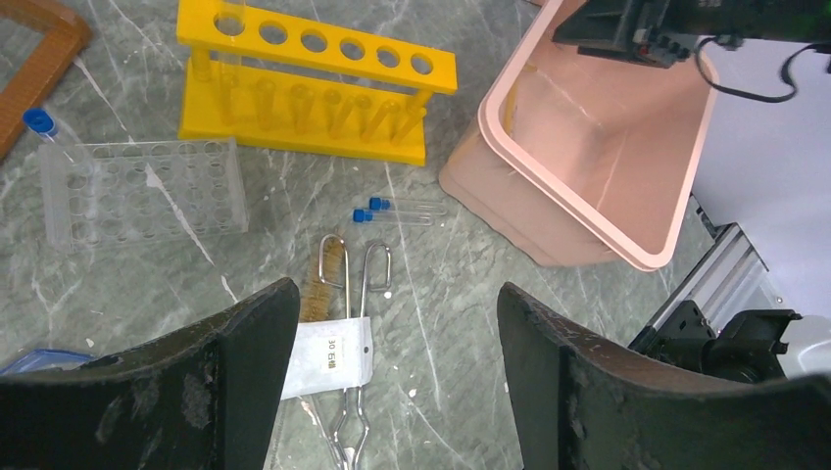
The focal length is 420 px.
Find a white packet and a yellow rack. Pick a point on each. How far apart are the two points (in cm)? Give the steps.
White packet: pixel (330, 362), depth ≈ 35.5 cm
Yellow rack: pixel (261, 117), depth ≈ 37.3 cm
Gap across the image ≈ 22.2 cm
Depth gap = 37.3 − 35.5 = 1.8 cm
Straight-line distance = √(gap across the image² + depth gap²) = √(22.2² + 1.8²) = 22.3 cm
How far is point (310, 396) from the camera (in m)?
0.363
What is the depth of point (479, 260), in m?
0.462
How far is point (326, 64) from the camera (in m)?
0.341
